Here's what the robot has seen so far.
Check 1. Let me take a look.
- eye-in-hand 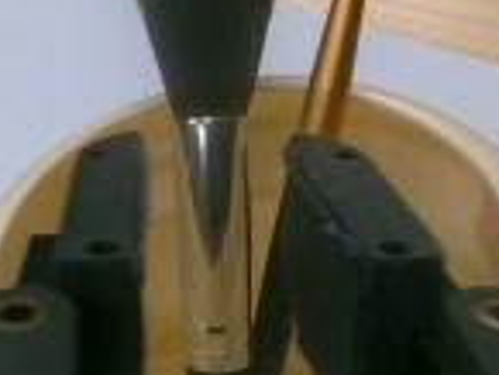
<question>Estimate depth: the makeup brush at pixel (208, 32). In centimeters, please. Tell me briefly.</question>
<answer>Depth: 10.8 cm.</answer>
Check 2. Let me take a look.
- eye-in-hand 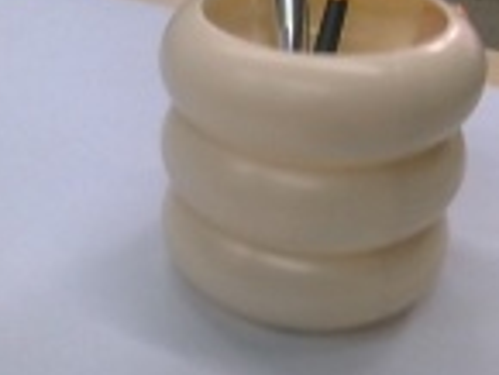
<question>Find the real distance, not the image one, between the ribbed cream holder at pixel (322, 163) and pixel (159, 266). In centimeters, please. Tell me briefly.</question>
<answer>That's roughly 9.3 cm.</answer>
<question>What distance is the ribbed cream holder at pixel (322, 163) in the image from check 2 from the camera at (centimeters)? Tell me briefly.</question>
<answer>Roughly 21.9 cm.</answer>
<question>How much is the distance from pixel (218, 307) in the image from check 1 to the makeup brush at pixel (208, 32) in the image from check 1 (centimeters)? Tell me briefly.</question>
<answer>Best guess: 4.2 cm.</answer>
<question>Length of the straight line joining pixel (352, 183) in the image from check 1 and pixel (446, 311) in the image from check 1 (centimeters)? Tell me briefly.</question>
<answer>~2.1 cm</answer>
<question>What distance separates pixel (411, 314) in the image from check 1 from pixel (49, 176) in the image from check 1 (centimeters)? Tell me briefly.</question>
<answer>It comes to 5.9 cm.</answer>
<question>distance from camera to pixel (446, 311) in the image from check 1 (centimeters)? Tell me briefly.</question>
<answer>Maybe 7.5 cm.</answer>
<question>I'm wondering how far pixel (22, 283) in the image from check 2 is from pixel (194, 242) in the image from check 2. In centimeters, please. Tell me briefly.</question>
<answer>Looks like 6.8 cm.</answer>
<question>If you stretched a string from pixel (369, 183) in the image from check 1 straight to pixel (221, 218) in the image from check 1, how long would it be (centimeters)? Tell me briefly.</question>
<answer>Around 2.9 cm.</answer>
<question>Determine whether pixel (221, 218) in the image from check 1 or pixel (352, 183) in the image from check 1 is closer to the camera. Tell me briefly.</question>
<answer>Going with pixel (352, 183) in the image from check 1.</answer>
